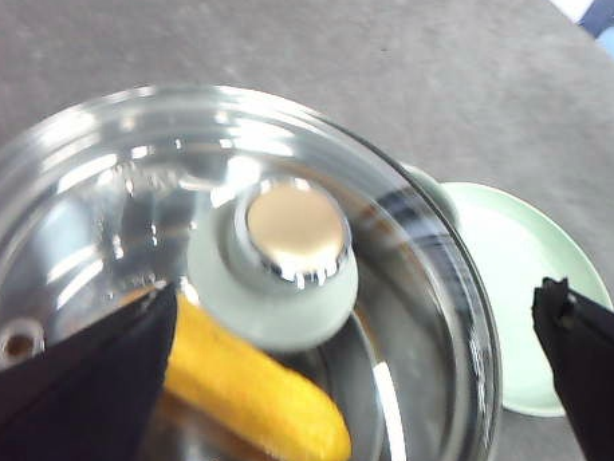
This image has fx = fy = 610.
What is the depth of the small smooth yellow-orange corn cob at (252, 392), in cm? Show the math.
Physical span ≈ 3.6 cm
Edge pixels: (228, 429), (274, 360)
Span in the image = √((274 - 228)² + (429 - 360)²) = 83 px
Distance = focal length · physical span / span in the image = 610 · 3.6 / 83 = 26.5 cm
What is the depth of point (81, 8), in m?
0.546
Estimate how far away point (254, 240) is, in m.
0.226
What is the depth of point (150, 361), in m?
0.116
